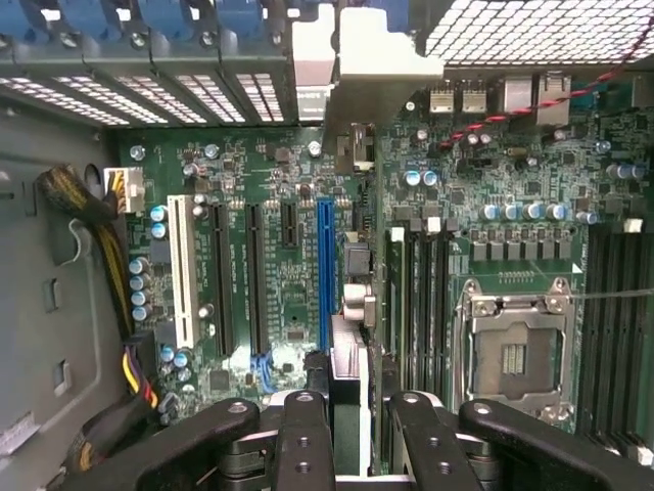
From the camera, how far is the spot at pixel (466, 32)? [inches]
6.0 in

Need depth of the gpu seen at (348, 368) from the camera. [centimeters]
13.0 cm

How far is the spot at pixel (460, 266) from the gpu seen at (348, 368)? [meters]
0.135 m

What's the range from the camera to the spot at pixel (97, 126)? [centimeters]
20.6 cm

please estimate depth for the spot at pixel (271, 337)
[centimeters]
24.0 cm

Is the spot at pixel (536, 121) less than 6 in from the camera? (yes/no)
no

